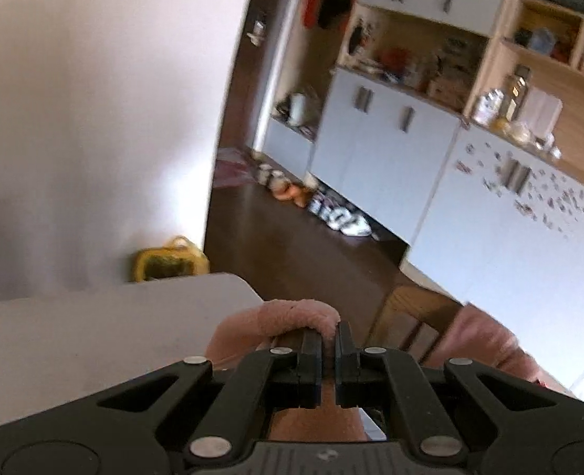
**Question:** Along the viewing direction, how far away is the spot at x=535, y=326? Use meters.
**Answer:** Depth: 1.600 m.

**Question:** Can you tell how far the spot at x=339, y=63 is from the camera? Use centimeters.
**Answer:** About 241.4 cm from the camera.

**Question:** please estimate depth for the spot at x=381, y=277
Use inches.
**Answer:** About 87.0 in.

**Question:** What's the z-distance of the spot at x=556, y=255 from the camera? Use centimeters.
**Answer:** The spot at x=556, y=255 sits about 148.4 cm away.

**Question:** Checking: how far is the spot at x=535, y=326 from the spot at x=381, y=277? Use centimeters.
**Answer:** That's roughly 92.1 cm.

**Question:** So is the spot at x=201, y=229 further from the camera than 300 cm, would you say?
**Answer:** No

